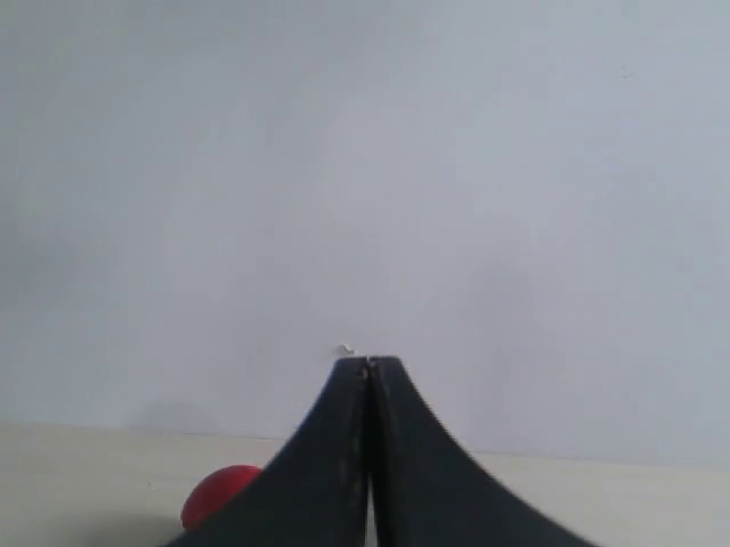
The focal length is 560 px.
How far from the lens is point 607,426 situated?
2.661 feet

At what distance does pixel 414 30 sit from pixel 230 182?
0.278 meters

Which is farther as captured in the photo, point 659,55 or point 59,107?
point 659,55

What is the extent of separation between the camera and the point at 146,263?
654 millimetres

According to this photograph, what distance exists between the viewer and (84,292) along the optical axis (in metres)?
0.646

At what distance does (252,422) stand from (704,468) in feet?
2.126

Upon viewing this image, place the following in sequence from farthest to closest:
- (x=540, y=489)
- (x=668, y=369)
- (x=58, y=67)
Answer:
(x=668, y=369) > (x=540, y=489) > (x=58, y=67)

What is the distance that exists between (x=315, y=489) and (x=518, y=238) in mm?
699

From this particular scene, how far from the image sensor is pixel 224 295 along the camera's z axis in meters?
0.679

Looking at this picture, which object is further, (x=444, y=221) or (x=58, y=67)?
(x=444, y=221)

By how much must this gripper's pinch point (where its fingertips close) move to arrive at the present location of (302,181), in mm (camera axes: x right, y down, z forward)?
(-74, -111, 551)

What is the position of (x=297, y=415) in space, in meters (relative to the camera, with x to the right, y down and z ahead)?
(-0.085, 0.216, 0.725)

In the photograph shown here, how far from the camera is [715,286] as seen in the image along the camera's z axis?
803mm

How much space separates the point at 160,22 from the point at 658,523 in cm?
78.7

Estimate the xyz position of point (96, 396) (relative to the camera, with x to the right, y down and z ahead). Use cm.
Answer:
(-31.5, 17.5, 66.9)

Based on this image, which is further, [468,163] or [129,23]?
[468,163]

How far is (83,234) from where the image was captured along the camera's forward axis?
2.081 ft

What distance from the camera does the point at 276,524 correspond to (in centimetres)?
6.2

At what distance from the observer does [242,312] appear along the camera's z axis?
0.687 metres

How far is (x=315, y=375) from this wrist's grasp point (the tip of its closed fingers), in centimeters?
61.9

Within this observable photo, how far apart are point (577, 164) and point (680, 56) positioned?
187 mm

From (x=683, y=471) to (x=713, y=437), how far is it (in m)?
0.090

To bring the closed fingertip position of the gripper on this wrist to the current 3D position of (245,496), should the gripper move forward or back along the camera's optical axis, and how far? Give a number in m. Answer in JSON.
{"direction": "back", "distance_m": 0.050}

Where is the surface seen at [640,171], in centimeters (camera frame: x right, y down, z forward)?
(36.6, -10.1, 74.7)

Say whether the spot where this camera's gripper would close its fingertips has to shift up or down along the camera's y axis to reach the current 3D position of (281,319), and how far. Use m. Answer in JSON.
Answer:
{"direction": "down", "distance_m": 0.057}

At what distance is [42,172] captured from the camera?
0.613 metres

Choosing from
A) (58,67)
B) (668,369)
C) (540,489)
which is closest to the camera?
(58,67)
